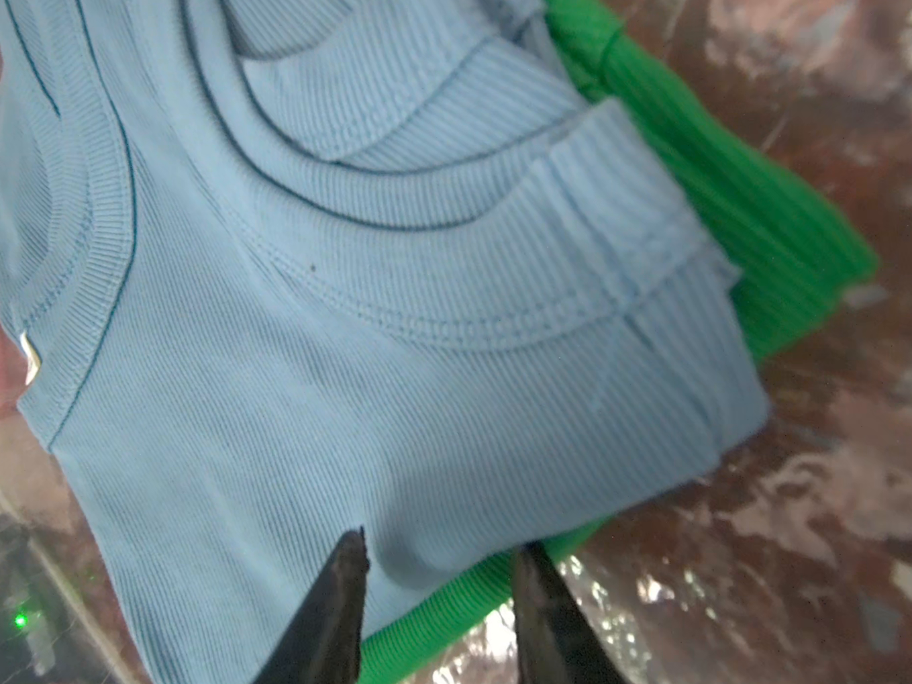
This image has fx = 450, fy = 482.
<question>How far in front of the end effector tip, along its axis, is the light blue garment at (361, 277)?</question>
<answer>That'd be 1.9 centimetres.</answer>
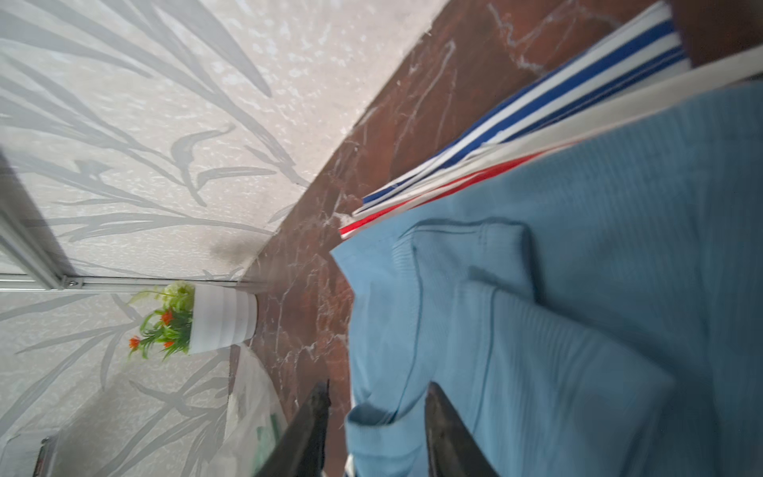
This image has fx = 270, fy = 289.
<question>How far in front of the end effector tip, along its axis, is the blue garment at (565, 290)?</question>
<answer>That'd be 1.5 centimetres.</answer>
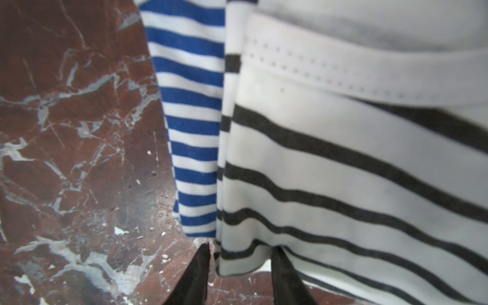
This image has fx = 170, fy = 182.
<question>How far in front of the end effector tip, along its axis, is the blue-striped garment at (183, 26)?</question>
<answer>That'd be 0.9 centimetres.</answer>
